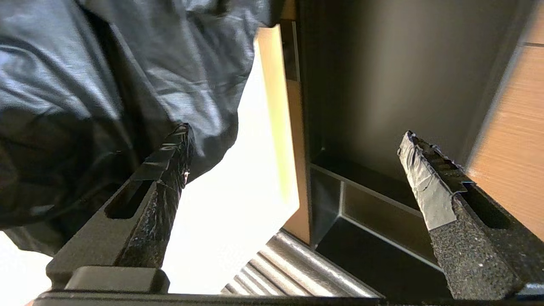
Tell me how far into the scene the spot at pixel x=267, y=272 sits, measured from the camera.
70.4 cm
